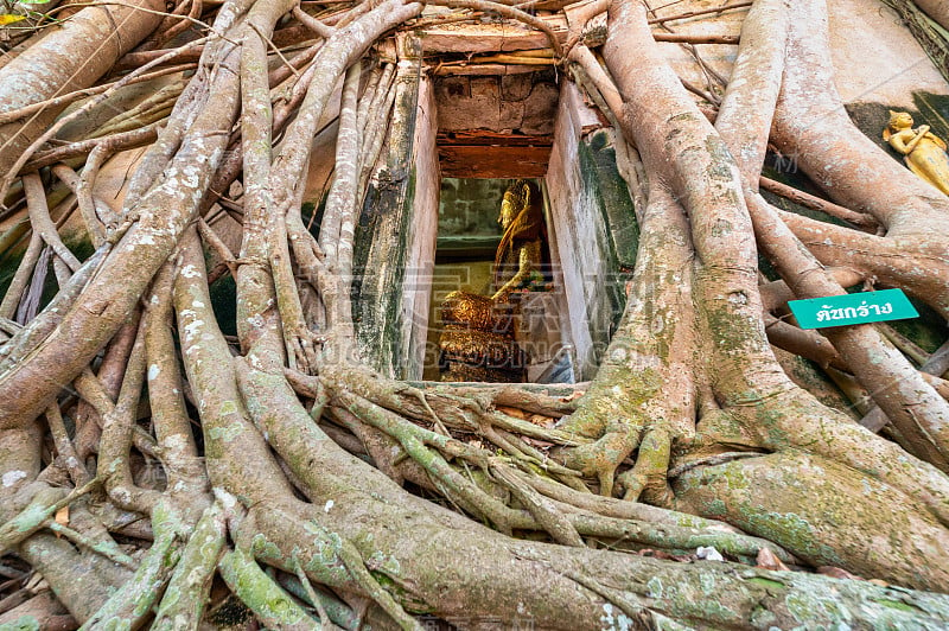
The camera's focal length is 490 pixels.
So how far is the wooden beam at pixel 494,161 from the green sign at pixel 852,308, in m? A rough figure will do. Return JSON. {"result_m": 2.10}
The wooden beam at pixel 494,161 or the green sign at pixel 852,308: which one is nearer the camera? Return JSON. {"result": "green sign"}
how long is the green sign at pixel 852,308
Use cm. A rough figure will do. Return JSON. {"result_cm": 35}
